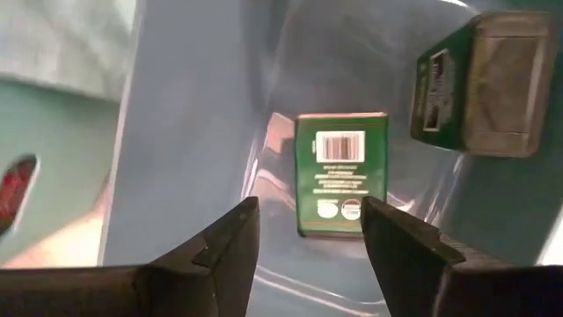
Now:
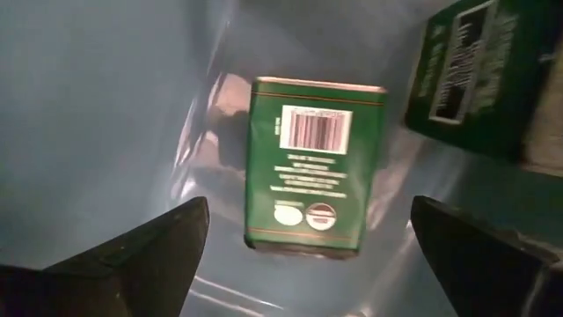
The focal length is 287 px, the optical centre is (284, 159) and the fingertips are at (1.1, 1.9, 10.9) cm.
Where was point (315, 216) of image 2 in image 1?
[348, 209]
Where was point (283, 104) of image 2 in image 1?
[316, 131]
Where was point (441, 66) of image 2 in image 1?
[426, 92]
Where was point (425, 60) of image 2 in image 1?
[418, 88]
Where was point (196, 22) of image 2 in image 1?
[255, 82]
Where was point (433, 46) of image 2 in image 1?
[421, 78]
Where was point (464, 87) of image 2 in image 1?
[438, 106]
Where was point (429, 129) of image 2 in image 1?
[424, 136]
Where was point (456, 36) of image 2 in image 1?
[432, 71]
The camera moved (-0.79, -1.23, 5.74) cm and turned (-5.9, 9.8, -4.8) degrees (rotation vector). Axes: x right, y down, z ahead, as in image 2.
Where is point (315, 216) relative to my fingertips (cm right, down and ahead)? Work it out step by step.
Match in image 1: (348, 209)
Lens distortion: small
With the camera's turn undone = (348, 209) rotated by (5.9, -9.8, 4.8) degrees = (294, 181)
Disparity in y = 181 − 216 = -35 px
Pixels from centre = 181 − 159 = 22 px
Depth = (focal length × move down − pixels from centre × move ahead) / disparity = (287 × (-1.23) − 22 × 5.74) / (-35) = (-353.01 − 126.28) / (-35) = -479.29 / (-35) = 13.7 cm
Right of the camera = (x − centre x) × depth / focal length = (315 − 284) × 13.7 / 287 = 1.5 cm
Down from the camera = (y − centre y) × depth / focal length = (216 − 159) × 13.7 / 287 = 2.7 cm
From the fingertips = (right, down, depth) − fingertips = (1.5, 2.7, 13.7) − (1.1, 1.9, 10.9) = (0.4, 0.8, 2.8) cm
Would closing now pinch that exact spot? no
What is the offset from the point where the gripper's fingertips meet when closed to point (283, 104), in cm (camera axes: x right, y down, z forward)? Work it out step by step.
Match in image 1: (316, 131)
Lens distortion: small, but the parallax is too slight for a reliable depth
Estimated depth ≈ 12.4 cm
Right of the camera = (x − centre x) × depth / focal length = (283 − 284) × 12.4 / 287 = 0.0 cm
Down from the camera = (y − centre y) × depth / focal length = (104 − 159) × 12.4 / 287 = -2.4 cm
From the fingertips = (right, down, depth) − fingertips = (0.0, -2.4, 12.4) − (1.1, 1.9, 10.9) = (-1.1, -4.3, 1.5) cm
Would closing now pinch that exact spot? no
